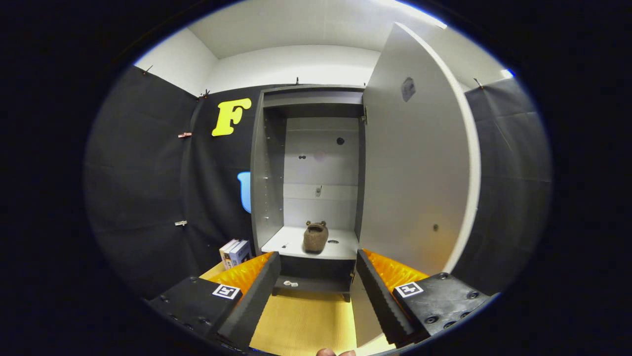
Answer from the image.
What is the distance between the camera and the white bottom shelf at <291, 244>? Approx. 549 millimeters.
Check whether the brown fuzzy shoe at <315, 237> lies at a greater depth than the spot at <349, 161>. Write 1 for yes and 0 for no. 0
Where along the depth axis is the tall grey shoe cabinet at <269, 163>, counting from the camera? Approx. 578 millimeters.
